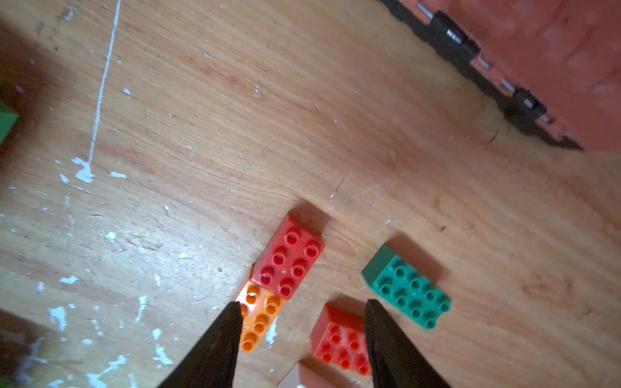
How wide should I open the fingers to get around the green brick at pixel column 395, row 280? Reply in plain English. Answer: The green brick at pixel column 395, row 280: about 0.030 meters.
What is the maximum extent of the green brick at pixel column 395, row 280? Reply in plain English. Answer: My estimate is 0.066 meters.
